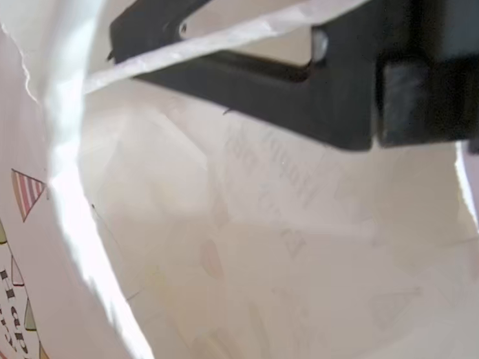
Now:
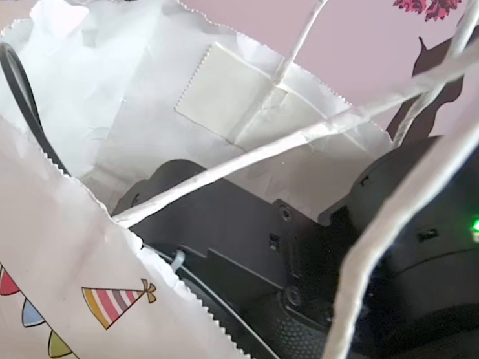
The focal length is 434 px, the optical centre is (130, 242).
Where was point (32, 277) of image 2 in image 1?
moved
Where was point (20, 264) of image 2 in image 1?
moved
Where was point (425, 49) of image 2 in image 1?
out of view
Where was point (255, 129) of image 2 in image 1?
hidden
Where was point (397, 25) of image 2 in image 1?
out of view
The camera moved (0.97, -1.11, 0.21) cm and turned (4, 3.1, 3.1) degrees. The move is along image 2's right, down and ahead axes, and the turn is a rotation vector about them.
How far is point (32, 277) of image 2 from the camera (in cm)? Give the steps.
In image 1: it moved, so can't triangulate
Depth ≈ 14.6 cm
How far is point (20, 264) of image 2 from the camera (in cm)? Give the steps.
In image 1: it moved, so can't triangulate
Depth ≈ 14.6 cm
